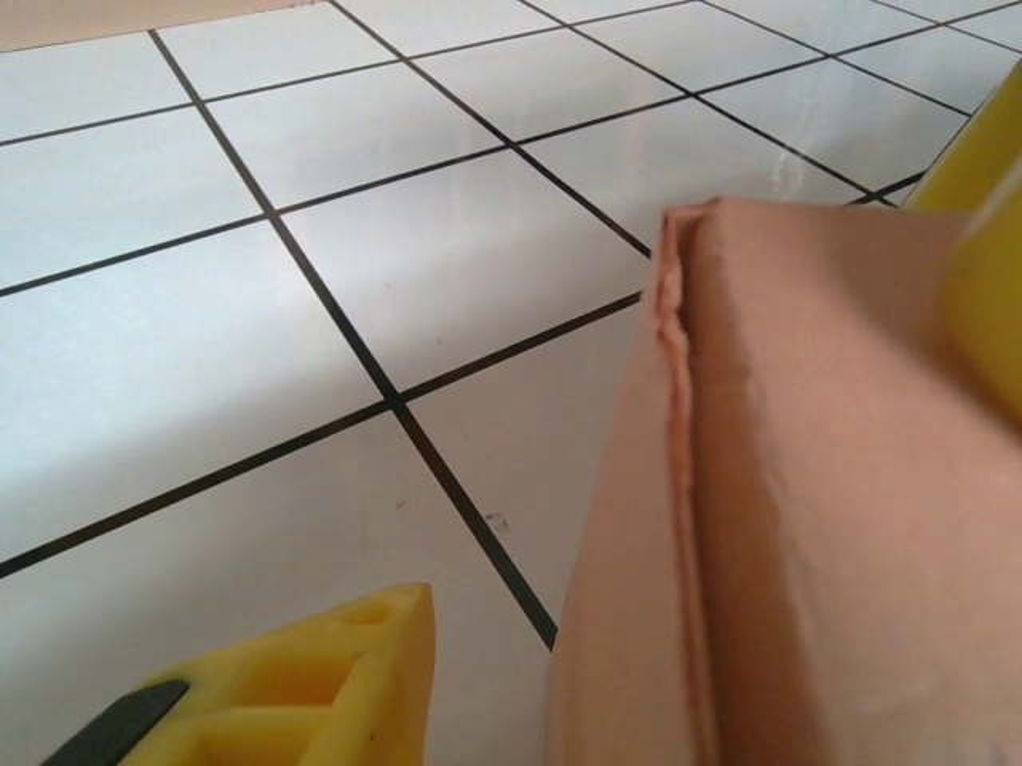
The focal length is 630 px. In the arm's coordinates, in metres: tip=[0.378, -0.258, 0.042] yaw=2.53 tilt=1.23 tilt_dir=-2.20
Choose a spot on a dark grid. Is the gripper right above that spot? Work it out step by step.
Dark grid: at (395, 399)
Going straight down, the gripper lands at: (509, 692)
Offset right in the image: about -0.031 m
Offset up in the image: about 0.071 m
Image right, in the arm's axes = (cos(yaw), sin(yaw)) = (cos(2.53), sin(2.53)) = (-0.819, 0.574)
Image up, in the arm's axes = (-sin(yaw), cos(yaw)) = (-0.574, -0.819)
Move = offset right * image right + offset up * image up = -0.031 * (-0.819, 0.574) + 0.071 * (-0.574, -0.819) = (-0.015, -0.076) m
New position = tip + move = (0.378, -0.258) + (-0.015, -0.076) = (0.363, -0.334) m
Length of the move = sqrt((-0.015)^2 + (-0.076)^2) = 0.077 m
Lined up (within 0.02 m)? 0.077 >= 0.02, so no
